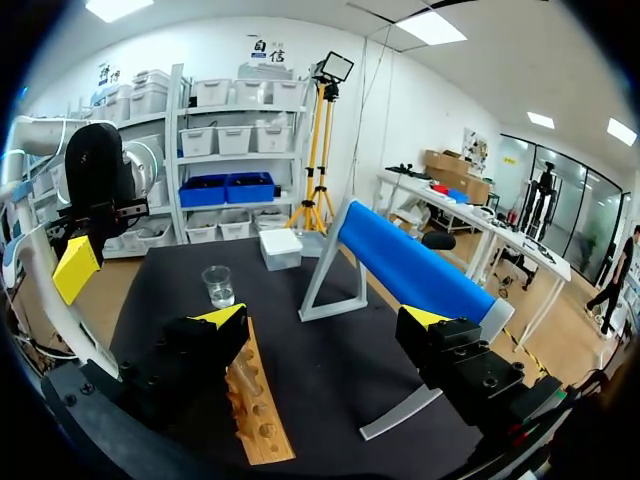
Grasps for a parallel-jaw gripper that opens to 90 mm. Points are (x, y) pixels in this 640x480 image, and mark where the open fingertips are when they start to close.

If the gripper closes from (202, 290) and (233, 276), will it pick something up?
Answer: Yes

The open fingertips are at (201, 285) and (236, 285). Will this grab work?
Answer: Yes

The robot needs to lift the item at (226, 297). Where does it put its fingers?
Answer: [[201, 288], [236, 280]]

